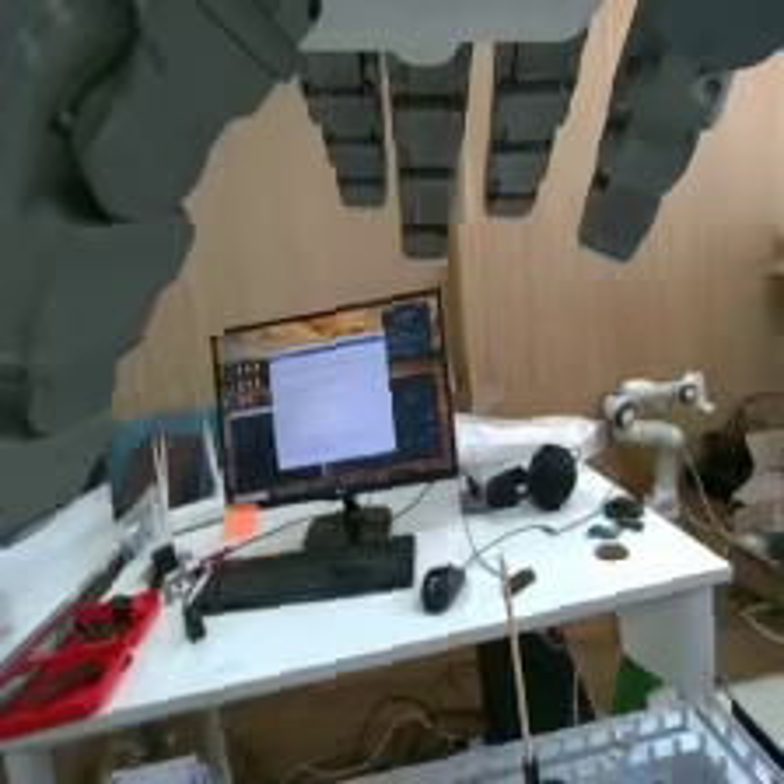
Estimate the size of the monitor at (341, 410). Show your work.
Real size ≈ 50.8 cm
Edges: (222, 423), (449, 400)
Apparent size = √((449 - 222)² + (423 - 400)²) = 228 px
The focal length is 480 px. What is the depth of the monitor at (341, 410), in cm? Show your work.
Depth = focal length · real size / apparent size = 480 · 50.8 / 228 = 106.9 cm
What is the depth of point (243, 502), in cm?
107.3
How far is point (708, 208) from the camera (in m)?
2.603
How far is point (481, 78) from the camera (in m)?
2.408
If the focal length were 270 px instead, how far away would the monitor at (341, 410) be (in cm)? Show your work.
Depth = focal length · real size / apparent size = 270 · 50.8 / 228 = 60.2 cm
